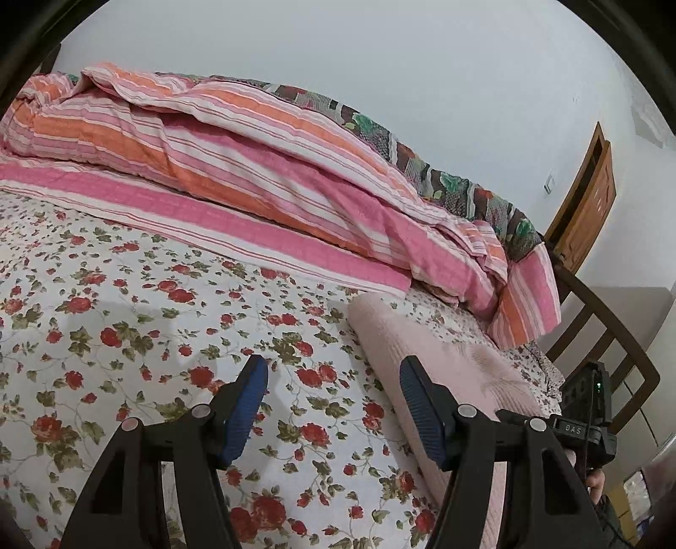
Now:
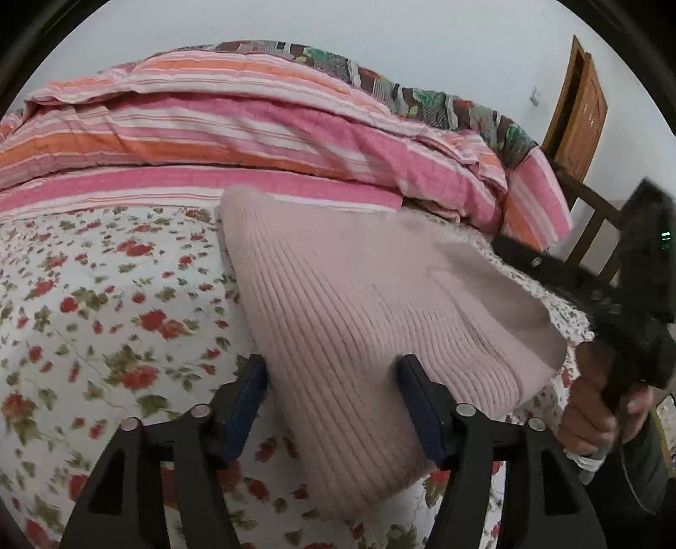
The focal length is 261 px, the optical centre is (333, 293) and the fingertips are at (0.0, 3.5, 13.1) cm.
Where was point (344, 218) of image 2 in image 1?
[360, 296]
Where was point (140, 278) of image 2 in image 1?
[185, 329]
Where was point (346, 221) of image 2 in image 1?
[361, 299]
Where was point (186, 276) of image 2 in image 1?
[229, 337]
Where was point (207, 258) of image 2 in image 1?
[246, 320]
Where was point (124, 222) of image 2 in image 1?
[162, 255]
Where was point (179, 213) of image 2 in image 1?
[216, 261]
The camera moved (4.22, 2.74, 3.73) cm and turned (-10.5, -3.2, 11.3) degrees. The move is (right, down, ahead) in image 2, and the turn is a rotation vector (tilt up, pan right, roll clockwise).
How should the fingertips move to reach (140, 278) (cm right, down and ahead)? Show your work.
Same point in image 1: (185, 329)
Lens distortion: too large to triangulate
Estimated depth ~ 16.0 cm
Right of the camera ~ -14.9 cm
Down from the camera ~ -1.2 cm
From the fingertips = (right, down, depth) - fingertips = (-14.9, -1.2, 16.0) - (0.0, 3.5, 13.1) = (-14.9, -4.7, 2.9) cm
Between the fingers? no
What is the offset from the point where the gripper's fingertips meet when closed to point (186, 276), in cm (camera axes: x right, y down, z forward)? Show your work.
Same point in image 1: (229, 337)
Lens distortion: too large to triangulate
Estimated depth ~ 17.9 cm
Right of the camera ~ -11.4 cm
Down from the camera ~ -1.3 cm
From the fingertips = (right, down, depth) - fingertips = (-11.4, -1.3, 17.9) - (0.0, 3.5, 13.1) = (-11.4, -4.8, 4.8) cm
Between the fingers? no
